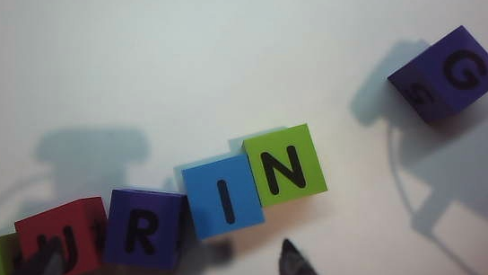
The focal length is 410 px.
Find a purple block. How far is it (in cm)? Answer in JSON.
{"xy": [446, 78], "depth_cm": 30.2}
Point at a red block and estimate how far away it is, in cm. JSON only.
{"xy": [77, 222], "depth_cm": 27.2}
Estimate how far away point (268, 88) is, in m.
0.36
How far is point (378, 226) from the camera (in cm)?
32.8
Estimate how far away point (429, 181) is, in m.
0.33
